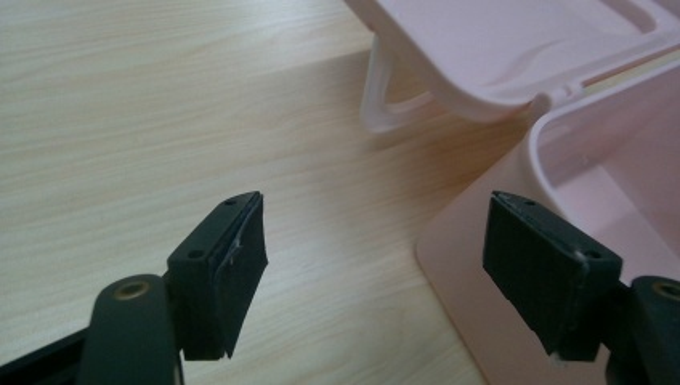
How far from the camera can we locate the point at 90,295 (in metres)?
0.187

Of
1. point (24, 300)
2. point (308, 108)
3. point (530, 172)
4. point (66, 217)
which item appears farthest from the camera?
point (308, 108)

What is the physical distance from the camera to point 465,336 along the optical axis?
213 millimetres

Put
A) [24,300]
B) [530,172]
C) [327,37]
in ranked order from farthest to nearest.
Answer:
1. [327,37]
2. [24,300]
3. [530,172]

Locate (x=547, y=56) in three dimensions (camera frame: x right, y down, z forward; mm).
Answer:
(114, -75, 191)

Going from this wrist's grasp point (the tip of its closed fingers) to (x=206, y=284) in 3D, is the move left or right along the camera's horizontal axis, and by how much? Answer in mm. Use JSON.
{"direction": "left", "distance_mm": 35}

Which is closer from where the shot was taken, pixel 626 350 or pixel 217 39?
pixel 626 350

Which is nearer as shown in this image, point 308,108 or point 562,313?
point 562,313

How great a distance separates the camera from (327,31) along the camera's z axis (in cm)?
30.5

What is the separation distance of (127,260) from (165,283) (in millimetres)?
159

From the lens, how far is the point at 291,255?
0.219 m

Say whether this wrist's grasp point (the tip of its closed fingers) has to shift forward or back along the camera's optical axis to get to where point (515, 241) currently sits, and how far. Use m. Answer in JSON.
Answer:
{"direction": "back", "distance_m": 0.029}

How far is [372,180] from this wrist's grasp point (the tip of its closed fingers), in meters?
0.142

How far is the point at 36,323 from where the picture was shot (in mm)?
177

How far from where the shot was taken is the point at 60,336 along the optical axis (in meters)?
0.177

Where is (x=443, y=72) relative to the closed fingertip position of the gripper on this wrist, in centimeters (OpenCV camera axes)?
(3.6, -6.0, 3.9)

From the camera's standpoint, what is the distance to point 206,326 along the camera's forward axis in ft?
0.228

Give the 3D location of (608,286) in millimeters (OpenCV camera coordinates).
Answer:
(52, 18, 66)

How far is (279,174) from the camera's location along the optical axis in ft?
0.788

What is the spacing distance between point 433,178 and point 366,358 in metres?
0.136

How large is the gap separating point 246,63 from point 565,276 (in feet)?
0.866

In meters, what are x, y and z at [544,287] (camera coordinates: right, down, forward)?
(0.044, 0.021, 0.075)

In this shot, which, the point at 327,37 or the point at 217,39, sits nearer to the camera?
the point at 217,39

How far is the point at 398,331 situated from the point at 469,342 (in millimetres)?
43

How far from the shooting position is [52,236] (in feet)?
0.639

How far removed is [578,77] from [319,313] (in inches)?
7.32

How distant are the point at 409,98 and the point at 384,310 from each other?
0.173 m
